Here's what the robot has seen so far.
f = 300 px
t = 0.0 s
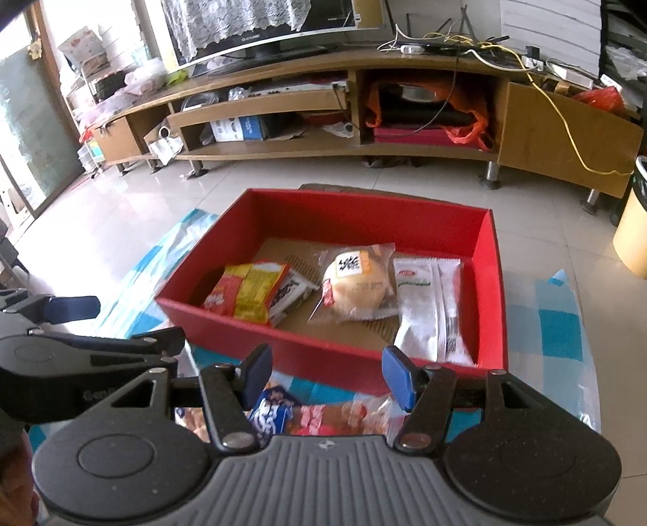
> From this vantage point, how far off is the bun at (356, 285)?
253 mm
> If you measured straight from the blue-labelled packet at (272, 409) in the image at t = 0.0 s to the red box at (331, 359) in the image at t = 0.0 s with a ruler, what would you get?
59 mm
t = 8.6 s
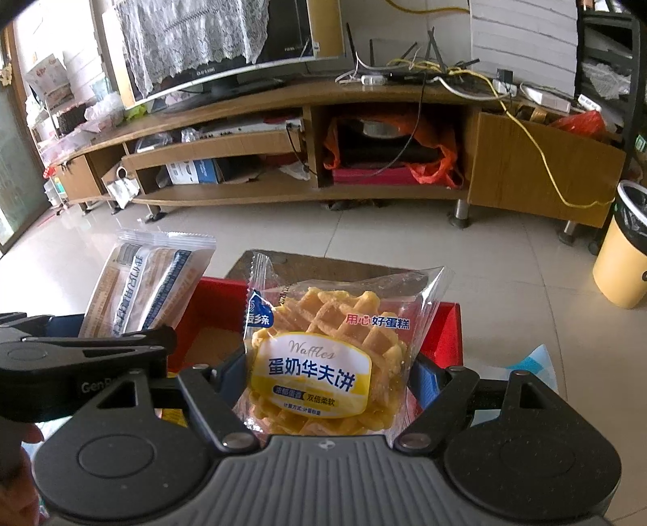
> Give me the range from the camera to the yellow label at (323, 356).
112 mm
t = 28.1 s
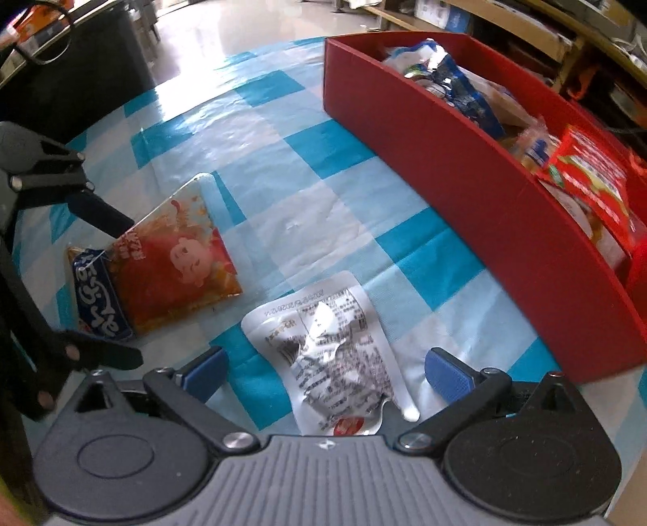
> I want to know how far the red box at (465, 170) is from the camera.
141 mm
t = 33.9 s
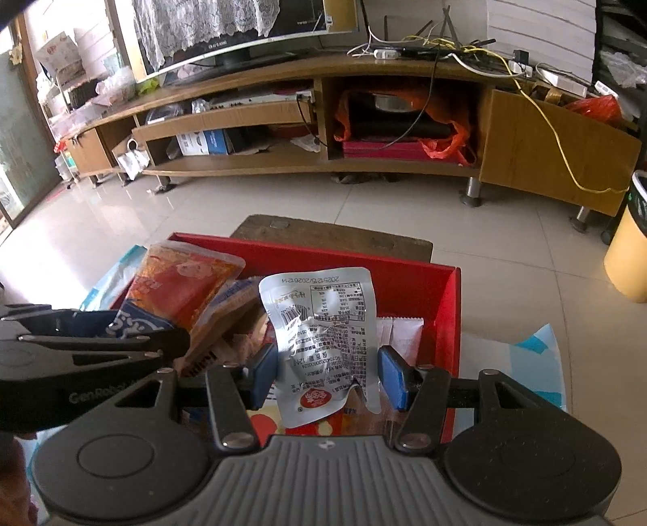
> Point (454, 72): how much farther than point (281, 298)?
341 mm
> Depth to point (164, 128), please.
778 mm
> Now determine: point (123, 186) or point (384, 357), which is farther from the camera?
point (123, 186)
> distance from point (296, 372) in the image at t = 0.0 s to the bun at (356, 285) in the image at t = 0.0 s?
88 mm
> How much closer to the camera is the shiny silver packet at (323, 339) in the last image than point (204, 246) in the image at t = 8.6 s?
47 mm
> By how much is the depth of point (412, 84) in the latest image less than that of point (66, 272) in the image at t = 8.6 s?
336 mm
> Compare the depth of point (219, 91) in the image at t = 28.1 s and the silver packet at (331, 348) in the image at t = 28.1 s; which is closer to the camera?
the silver packet at (331, 348) in the image at t = 28.1 s
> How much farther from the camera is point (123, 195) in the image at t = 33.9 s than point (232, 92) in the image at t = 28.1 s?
905 mm
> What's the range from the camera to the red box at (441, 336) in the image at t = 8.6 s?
252 mm
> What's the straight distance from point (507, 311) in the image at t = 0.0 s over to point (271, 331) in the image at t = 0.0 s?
224 mm
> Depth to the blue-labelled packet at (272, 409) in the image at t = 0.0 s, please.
204 mm
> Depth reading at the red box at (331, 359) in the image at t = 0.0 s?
198 mm
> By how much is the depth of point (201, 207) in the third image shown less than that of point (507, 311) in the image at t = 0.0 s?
104 mm
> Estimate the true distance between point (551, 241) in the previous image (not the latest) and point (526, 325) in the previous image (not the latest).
58 mm
